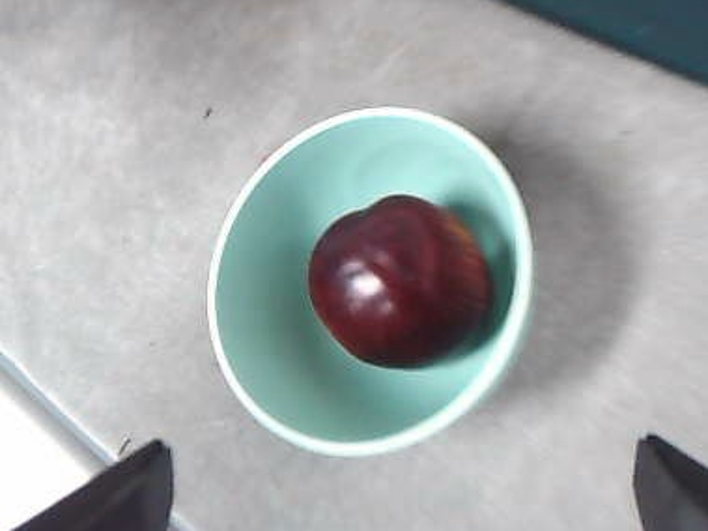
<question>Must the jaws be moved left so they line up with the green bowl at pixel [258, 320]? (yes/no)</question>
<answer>yes</answer>
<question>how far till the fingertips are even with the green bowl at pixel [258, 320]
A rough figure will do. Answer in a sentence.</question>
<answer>In the gripper's forward direction, the gap from the tips to the green bowl at pixel [258, 320] measures 17 centimeters.</answer>
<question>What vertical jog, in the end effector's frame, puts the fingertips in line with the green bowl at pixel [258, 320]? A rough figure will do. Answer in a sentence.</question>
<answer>The TCP, moving up or down in the gripper frame to center on the green bowl at pixel [258, 320], needs to go 6 centimeters down.</answer>
